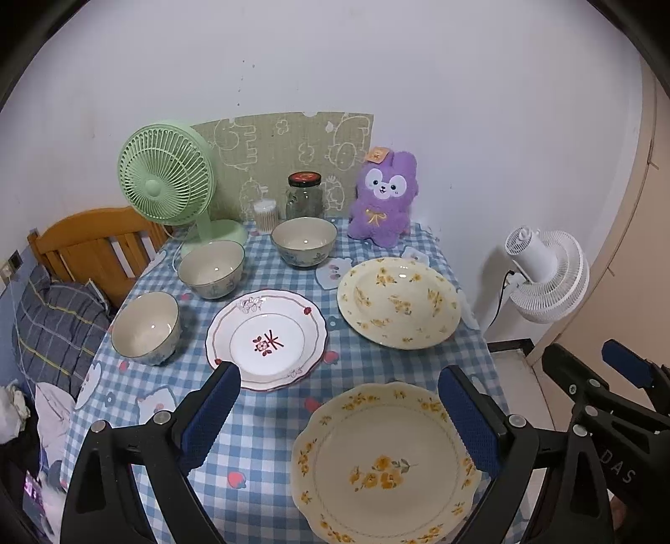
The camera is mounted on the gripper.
1. Depth estimate for the green fan @ (168, 184), please. Answer in cm.
Its depth is about 33.4 cm.
2. Depth estimate for pixel (410, 427), please. Answer in cm.
Its depth is about 27.4 cm.
3. Depth estimate for pixel (527, 126), please. Answer in cm.
Its depth is about 43.6 cm.
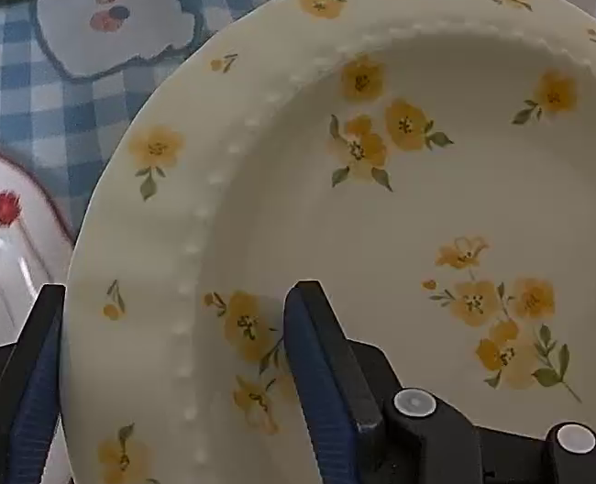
4. Depth estimate for pixel (244, 96), please. Answer in cm.
Its depth is about 12.6 cm.
5. Depth estimate for pixel (365, 0), please. Answer in cm.
Its depth is about 14.3 cm.
6. Depth estimate for pixel (233, 475), please. Answer in cm.
Its depth is about 10.1 cm.
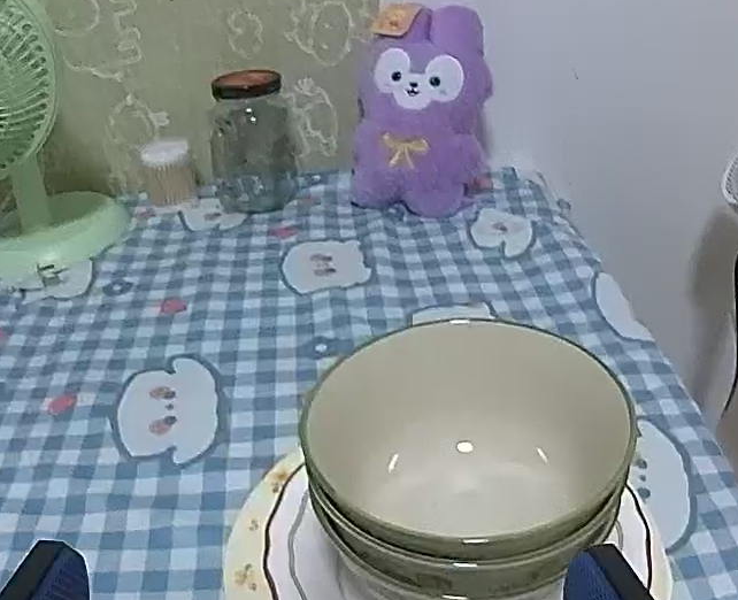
7. Depth estimate for the checked tablecloth @ (124, 471), please. Answer in cm.
Its depth is about 40.5 cm.
8. Depth estimate for pixel (190, 401), please. Answer in cm.
Its depth is about 46.3 cm.
9. Depth estimate for pixel (143, 541), please. Answer in cm.
Its depth is about 35.6 cm.
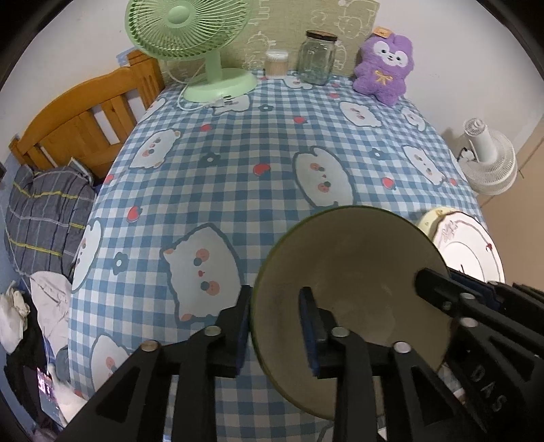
10. Depth estimate for pixel (281, 177), please. Answer in cm.
Its depth is about 25.6 cm.
11. Depth estimate for pixel (139, 151), please. Answer in cm.
Its depth is about 27.7 cm.
12. Depth estimate for the green bowl @ (350, 292), please. Answer in cm.
Its depth is about 13.6 cm.
